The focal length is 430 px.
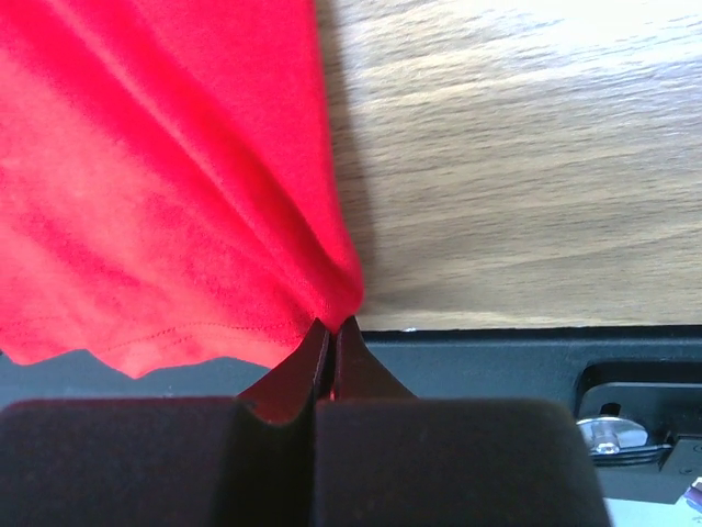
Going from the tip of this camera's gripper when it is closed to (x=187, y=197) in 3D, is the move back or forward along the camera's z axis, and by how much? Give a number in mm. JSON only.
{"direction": "back", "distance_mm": 25}

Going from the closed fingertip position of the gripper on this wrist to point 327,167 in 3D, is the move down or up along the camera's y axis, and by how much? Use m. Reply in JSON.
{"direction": "up", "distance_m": 0.045}

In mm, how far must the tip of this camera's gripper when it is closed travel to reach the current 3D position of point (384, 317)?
18

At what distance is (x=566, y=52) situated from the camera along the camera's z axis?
0.087m

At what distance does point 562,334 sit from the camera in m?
0.148

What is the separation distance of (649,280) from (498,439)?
0.119 m

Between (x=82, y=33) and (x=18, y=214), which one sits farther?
(x=18, y=214)

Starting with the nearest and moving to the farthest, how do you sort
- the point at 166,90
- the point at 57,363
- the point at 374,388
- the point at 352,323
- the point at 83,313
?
the point at 374,388
the point at 166,90
the point at 352,323
the point at 83,313
the point at 57,363

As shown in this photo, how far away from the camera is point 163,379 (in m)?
0.215

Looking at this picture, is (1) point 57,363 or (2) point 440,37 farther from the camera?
(1) point 57,363

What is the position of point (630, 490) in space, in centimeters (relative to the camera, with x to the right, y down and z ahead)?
(13.6, 11.1, 21.0)

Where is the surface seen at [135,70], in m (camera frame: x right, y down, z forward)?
(-0.053, -0.047, 0.103)

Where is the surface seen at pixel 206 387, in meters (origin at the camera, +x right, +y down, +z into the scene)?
(-0.073, 0.060, 0.213)

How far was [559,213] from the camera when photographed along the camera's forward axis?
0.371 ft

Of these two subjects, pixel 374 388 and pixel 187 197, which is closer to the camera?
pixel 374 388

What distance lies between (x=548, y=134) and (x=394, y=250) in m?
0.053

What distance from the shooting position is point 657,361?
0.151 m

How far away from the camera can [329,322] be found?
136mm

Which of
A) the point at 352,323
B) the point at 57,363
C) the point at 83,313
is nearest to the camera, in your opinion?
the point at 352,323

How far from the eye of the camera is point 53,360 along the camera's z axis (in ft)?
0.728

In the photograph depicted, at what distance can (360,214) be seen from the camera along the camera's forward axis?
0.408ft

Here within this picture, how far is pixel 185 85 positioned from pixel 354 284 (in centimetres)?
7.3

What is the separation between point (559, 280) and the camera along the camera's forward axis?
0.423 feet

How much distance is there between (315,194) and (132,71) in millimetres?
53

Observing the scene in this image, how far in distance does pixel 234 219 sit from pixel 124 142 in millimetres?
35

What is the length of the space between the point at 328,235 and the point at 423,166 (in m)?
0.034

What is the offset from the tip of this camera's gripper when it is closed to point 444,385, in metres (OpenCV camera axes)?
(0.043, 0.030, 0.028)
